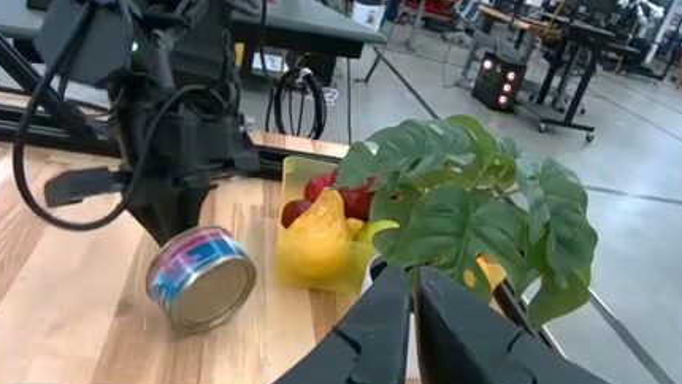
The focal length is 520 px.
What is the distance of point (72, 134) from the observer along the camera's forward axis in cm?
67.2

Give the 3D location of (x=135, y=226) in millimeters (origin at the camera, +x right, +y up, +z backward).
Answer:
(-222, -37, -567)

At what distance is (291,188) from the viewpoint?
2.127 ft

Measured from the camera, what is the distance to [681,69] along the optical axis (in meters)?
5.90

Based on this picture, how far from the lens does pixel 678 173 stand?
4497mm

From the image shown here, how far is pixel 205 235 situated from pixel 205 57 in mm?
263

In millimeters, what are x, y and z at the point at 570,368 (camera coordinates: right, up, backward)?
(28, -22, -62)

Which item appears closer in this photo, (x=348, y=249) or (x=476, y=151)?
(x=476, y=151)

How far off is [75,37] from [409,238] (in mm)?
278

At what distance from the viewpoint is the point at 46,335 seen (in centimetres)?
41.1

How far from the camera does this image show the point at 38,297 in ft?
1.46

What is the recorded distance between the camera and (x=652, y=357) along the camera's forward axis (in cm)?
205.0

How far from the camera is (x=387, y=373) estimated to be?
0.06 metres

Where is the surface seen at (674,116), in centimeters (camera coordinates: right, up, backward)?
(407.7, 91.8, -610.8)

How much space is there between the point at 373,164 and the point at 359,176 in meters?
0.02

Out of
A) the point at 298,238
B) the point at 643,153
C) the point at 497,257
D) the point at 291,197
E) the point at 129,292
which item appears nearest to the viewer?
the point at 497,257

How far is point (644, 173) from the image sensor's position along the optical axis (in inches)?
166.96

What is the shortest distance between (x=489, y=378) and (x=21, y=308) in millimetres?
469

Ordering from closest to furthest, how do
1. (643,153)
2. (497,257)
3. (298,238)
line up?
(497,257)
(298,238)
(643,153)

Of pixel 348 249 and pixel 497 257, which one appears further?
pixel 348 249

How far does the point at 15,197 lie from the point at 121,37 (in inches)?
11.33

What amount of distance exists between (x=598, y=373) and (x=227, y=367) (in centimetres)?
189.1
